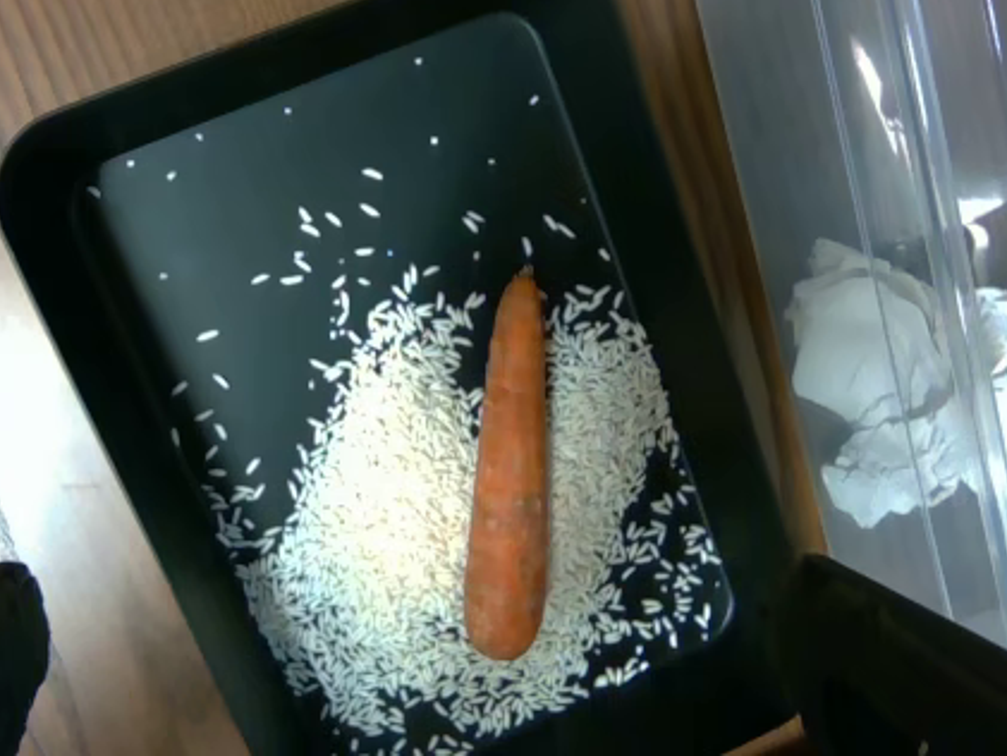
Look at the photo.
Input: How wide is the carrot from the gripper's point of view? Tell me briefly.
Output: Somewhere near 2.2 cm.
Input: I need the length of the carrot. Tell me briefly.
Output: close to 13.0 cm
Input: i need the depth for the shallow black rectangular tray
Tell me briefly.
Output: Approximately 25.6 cm.
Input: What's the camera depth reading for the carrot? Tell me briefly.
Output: I'd say 25.5 cm.
